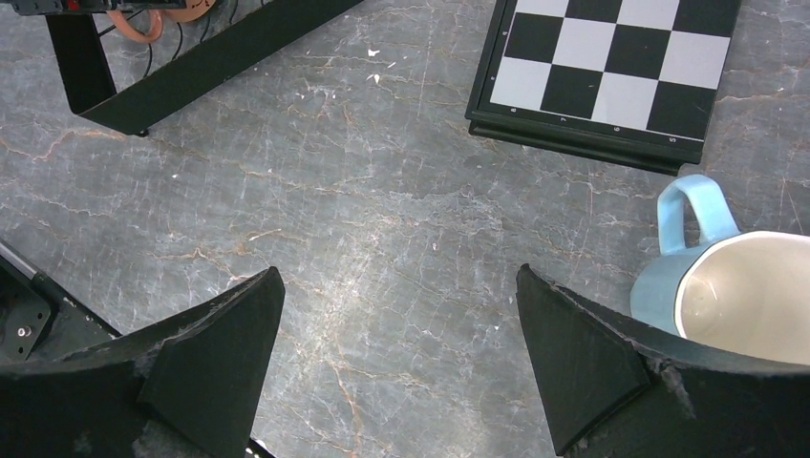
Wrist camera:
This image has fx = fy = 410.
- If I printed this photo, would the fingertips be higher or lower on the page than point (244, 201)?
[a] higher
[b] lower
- b
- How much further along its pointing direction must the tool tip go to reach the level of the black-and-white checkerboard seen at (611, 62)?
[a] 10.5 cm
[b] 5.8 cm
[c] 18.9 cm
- c
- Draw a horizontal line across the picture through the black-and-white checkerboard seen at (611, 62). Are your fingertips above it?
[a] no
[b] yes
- a
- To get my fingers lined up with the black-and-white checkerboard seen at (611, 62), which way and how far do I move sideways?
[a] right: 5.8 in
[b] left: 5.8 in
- a
